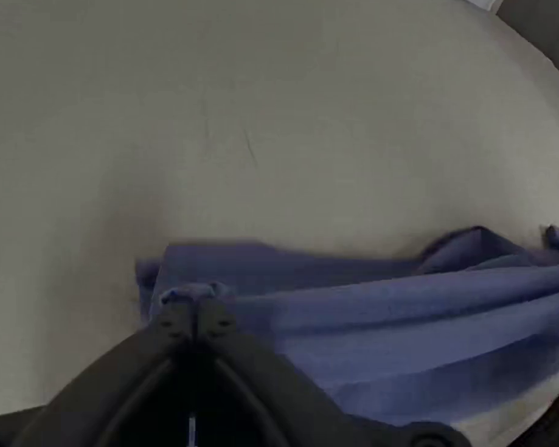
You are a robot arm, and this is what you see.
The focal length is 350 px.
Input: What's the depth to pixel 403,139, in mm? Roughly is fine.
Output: 388 mm
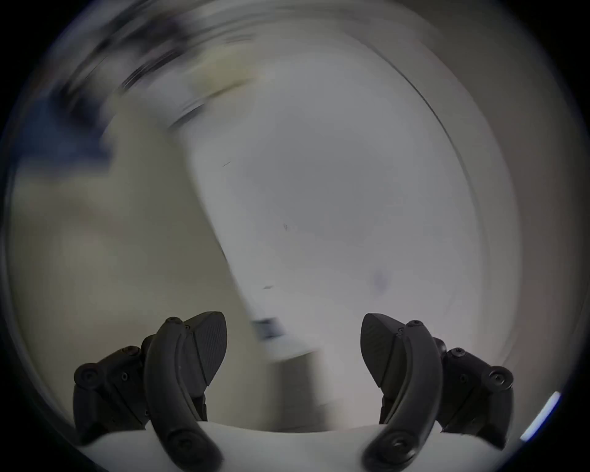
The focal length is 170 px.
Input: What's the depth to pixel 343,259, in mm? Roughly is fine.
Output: 1218 mm
